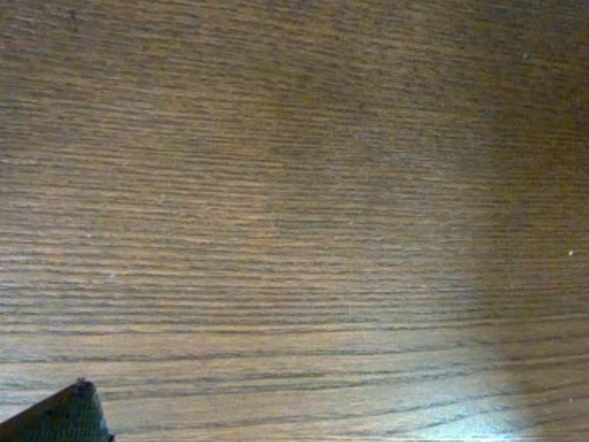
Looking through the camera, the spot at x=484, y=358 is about 15.7 cm away.
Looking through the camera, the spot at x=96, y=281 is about 14.8 cm away.
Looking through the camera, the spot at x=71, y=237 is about 14.6 cm away.
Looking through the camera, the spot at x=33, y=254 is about 14.7 cm away.
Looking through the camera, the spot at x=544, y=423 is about 16.1 cm away.
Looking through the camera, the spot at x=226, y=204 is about 14.7 cm away.
